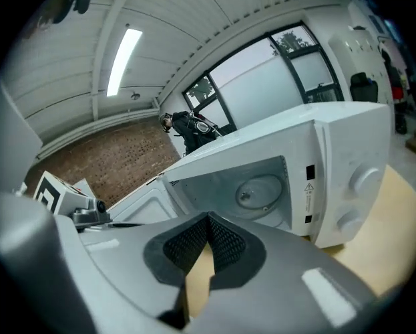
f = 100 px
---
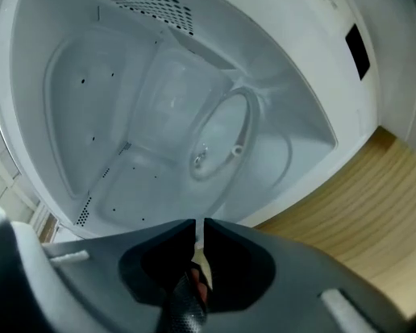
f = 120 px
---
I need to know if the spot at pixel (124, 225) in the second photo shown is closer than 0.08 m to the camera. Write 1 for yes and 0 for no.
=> 0
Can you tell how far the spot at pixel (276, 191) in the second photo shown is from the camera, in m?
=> 0.08
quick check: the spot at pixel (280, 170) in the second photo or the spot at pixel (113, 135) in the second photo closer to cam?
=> spot at pixel (280, 170) in the second photo
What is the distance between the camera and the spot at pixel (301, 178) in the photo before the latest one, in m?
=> 0.11
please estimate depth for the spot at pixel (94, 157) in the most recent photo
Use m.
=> 0.18
